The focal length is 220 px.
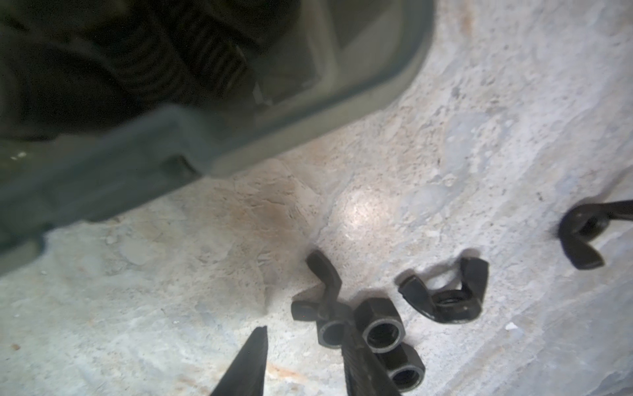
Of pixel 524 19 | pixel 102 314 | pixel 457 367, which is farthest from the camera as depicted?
pixel 457 367

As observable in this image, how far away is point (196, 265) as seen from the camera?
0.093m

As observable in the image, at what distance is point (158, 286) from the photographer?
0.312 ft

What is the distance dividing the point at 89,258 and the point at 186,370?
0.228ft

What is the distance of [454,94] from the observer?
3.00 inches

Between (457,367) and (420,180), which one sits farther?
(457,367)

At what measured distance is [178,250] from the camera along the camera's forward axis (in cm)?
8.9

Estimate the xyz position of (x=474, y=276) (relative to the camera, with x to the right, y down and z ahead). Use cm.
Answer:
(7.4, 2.8, 9.7)

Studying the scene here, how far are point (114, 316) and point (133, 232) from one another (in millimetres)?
44

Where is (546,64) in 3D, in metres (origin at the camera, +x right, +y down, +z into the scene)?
(0.081, -0.045, 0.075)

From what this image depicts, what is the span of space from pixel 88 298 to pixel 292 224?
94 mm

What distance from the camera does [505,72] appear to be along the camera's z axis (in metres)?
0.075

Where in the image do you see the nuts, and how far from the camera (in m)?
(381, 329), 0.106 m

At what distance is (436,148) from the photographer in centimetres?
8.2

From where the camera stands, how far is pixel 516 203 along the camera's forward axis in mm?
93

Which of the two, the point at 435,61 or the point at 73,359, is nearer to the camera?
the point at 435,61

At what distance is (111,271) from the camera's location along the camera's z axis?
3.58 inches

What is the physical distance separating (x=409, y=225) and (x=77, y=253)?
13.4 centimetres
